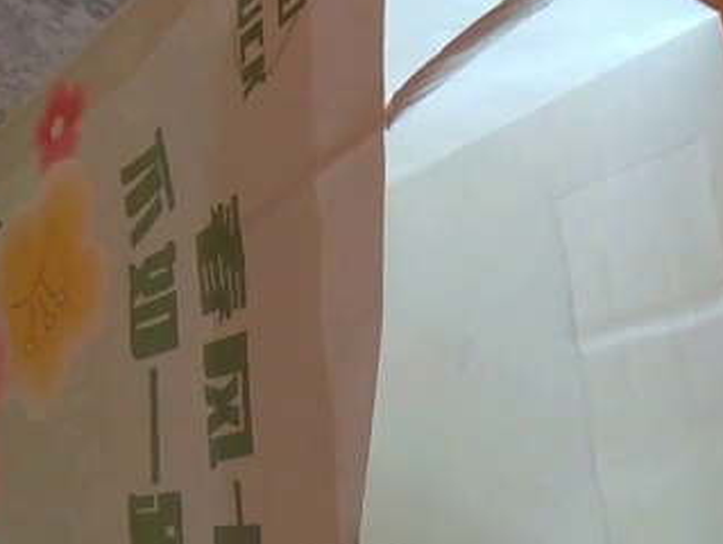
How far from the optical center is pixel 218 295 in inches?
5.62

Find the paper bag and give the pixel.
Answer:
(517,384)

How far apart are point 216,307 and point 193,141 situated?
0.033 m

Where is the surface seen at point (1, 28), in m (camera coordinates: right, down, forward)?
(-0.189, -0.128, 0.459)

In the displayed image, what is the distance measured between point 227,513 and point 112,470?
4.0cm

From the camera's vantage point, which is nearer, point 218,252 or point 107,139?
point 218,252

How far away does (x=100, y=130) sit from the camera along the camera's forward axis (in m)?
0.190

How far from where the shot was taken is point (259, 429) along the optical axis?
12.8 centimetres

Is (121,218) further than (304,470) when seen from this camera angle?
Yes

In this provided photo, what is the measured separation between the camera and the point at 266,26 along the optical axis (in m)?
0.145

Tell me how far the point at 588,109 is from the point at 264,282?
0.146 meters

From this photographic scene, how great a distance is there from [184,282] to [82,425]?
43mm

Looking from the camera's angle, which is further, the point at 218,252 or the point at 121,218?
the point at 121,218

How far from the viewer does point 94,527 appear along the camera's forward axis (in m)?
0.162

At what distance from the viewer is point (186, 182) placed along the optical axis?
15.7cm

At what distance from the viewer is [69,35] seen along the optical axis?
0.479 m

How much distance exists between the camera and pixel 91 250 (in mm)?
184

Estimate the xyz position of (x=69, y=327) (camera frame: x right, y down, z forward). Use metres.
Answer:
(-0.062, 0.012, 0.186)
